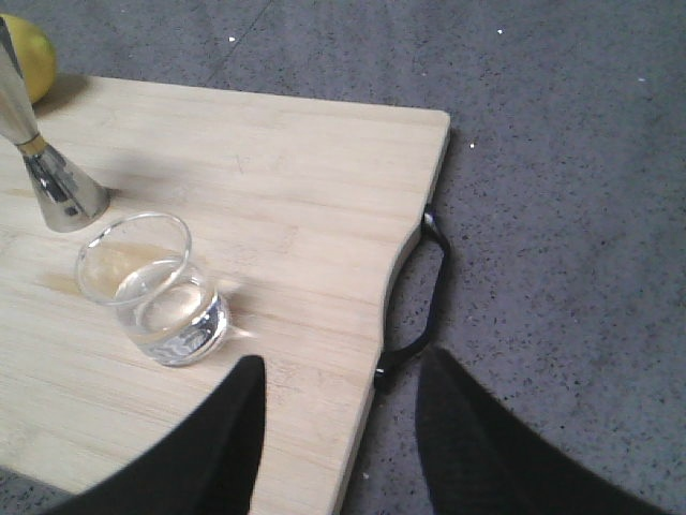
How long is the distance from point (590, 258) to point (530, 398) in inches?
3.53

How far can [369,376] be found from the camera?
0.232 m

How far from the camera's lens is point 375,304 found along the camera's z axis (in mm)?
255

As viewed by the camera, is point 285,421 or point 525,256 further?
point 525,256

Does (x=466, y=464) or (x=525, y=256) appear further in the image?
(x=525, y=256)

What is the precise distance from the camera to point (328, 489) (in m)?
0.203

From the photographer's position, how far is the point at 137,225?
0.786ft

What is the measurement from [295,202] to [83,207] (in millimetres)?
125

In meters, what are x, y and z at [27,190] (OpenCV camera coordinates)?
(-0.206, -0.036, 0.341)

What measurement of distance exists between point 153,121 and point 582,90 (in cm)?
30.4

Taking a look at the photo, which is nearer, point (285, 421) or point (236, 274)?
point (285, 421)

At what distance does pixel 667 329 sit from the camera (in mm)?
249

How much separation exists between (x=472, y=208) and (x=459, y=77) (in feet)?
0.447

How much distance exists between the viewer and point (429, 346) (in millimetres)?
257

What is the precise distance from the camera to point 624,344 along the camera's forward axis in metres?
0.247

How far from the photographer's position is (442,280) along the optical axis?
26.6 cm

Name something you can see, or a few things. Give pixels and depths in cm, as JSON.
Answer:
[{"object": "jigger", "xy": [48, 177], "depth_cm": 29.7}]

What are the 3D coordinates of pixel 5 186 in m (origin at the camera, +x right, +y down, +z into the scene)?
(-0.223, -0.039, 0.346)
